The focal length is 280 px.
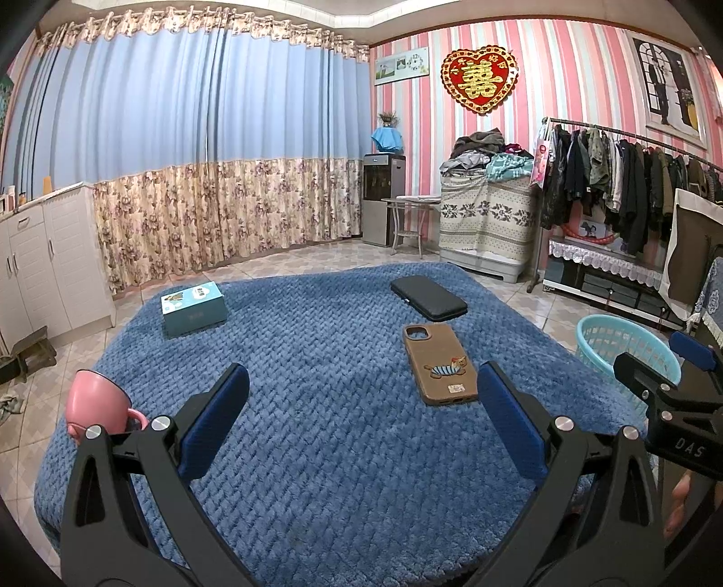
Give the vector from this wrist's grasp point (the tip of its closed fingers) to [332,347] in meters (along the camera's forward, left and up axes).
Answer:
(0.237, 0.039, -0.045)

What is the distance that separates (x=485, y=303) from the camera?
46.9cm

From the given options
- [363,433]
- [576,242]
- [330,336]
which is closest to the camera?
[363,433]

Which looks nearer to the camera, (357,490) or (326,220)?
(357,490)

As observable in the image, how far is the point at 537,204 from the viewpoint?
5.832 feet

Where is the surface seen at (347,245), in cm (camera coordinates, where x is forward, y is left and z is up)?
(302.3, 15.5, 46.1)

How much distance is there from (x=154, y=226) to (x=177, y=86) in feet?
4.00

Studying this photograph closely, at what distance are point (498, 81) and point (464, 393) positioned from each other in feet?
9.28

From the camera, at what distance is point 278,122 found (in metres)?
2.25

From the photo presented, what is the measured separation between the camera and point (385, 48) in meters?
2.46

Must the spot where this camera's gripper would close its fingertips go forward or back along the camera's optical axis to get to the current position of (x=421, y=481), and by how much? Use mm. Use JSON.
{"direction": "forward", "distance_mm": 52}

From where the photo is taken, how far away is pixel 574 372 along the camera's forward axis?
278mm

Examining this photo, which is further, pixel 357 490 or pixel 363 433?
pixel 363 433

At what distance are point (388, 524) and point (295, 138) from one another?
289.2 cm

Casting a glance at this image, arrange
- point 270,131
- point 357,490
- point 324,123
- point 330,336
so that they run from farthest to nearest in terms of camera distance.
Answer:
point 324,123 > point 270,131 > point 330,336 > point 357,490

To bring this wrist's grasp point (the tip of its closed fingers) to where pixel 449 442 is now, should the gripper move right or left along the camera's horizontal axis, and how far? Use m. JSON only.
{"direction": "right", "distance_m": 0.080}

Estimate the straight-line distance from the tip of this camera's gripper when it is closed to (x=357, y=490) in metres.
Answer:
0.13

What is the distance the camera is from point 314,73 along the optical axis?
2.27 meters

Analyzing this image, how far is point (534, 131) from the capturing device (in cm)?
181.6

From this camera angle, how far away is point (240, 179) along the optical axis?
2210mm

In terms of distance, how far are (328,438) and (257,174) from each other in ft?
8.44

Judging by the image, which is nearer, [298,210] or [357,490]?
[357,490]

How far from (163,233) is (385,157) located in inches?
88.65

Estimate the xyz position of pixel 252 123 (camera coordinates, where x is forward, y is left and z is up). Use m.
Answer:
(2.081, 0.996, 1.489)

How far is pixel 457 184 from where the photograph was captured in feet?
6.80

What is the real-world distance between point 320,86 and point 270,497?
3.21m

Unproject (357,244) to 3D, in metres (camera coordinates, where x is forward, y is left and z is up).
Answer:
(3.076, 0.048, 0.484)
